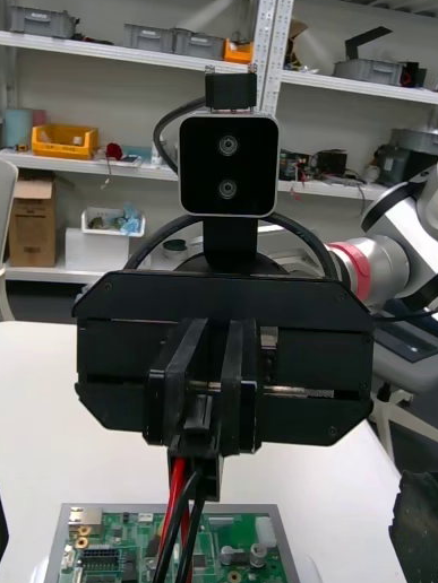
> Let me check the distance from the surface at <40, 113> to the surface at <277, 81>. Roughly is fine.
Looks like 4 ft.
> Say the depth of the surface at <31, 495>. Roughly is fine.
About 2 ft.
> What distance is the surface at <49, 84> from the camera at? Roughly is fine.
Estimated at 8 ft.
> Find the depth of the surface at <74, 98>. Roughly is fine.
I'd estimate 8 ft.
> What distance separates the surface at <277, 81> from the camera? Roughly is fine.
Looks like 7 ft.
